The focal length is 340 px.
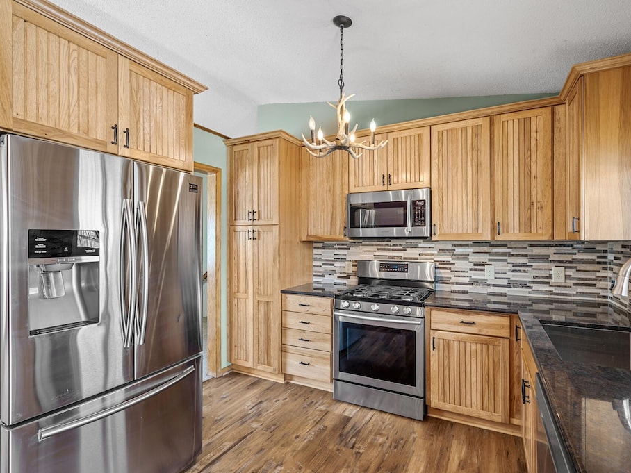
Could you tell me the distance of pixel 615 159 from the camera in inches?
74.6

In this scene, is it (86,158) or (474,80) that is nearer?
(86,158)

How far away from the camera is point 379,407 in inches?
110

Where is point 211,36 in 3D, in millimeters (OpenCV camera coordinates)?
(-714, -1384, 2388)

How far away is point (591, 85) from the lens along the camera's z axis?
195cm

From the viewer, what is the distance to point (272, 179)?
11.0 ft

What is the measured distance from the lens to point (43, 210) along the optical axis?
148 cm

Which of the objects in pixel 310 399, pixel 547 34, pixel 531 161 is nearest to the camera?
pixel 547 34

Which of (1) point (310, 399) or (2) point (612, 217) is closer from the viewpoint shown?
(2) point (612, 217)

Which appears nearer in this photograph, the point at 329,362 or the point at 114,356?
the point at 114,356

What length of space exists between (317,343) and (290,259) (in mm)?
865

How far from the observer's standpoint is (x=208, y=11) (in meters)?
2.11

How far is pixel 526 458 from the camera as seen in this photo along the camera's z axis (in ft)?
6.41

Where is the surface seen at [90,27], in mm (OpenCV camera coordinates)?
(-1073, -1001, 1677)

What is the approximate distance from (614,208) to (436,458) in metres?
1.89

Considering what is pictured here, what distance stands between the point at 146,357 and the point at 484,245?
8.82ft

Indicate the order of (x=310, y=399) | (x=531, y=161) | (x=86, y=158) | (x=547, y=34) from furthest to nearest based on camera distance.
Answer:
1. (x=310, y=399)
2. (x=531, y=161)
3. (x=547, y=34)
4. (x=86, y=158)

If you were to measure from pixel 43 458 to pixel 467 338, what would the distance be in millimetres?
2489

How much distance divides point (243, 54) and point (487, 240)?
8.04 ft

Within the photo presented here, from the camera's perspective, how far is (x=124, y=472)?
5.80ft

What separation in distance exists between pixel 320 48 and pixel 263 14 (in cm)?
51

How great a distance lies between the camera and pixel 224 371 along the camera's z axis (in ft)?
11.9

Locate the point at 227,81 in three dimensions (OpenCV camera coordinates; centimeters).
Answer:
(-81, -143, 319)
